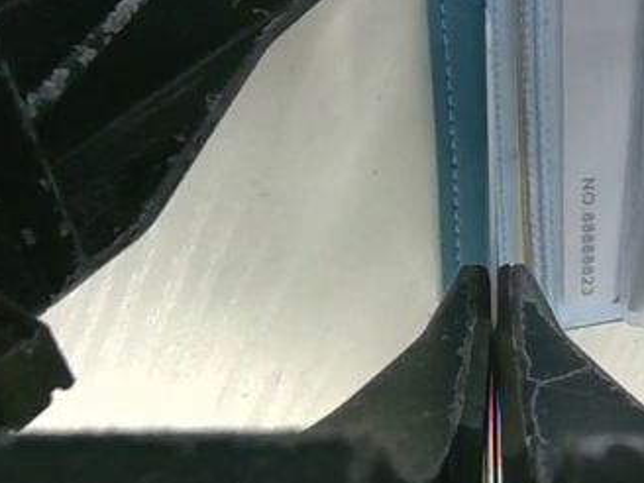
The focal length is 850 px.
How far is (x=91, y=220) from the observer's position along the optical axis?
11.1cm

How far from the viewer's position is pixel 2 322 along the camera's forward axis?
0.287ft

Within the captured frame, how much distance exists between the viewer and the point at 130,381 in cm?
17.9

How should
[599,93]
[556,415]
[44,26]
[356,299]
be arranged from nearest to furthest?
[556,415] < [44,26] < [599,93] < [356,299]

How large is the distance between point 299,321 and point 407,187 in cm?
3.5

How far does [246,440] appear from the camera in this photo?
0.120 feet

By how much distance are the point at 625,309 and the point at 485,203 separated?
0.04m

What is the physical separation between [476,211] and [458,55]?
0.03m

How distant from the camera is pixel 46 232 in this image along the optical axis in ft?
0.32

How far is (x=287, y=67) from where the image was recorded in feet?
0.54

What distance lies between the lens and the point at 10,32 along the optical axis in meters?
0.10

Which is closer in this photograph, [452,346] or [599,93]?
[452,346]

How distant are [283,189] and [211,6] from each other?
54mm

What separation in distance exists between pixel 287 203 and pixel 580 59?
6.3 centimetres

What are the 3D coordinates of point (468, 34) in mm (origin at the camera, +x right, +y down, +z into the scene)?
(28, -40, 161)

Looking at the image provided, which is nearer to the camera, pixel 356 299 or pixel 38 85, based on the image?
pixel 38 85

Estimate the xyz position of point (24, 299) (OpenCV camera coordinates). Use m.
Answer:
(-0.031, 0.006, 0.100)

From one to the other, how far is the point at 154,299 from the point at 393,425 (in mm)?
100

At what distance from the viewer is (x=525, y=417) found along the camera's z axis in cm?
8.1

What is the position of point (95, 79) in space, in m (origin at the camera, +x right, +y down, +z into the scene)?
(-0.027, -0.020, 0.112)

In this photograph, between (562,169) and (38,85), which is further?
(562,169)

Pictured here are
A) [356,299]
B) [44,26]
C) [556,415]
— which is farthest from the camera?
[356,299]

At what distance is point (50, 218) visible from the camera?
98 mm
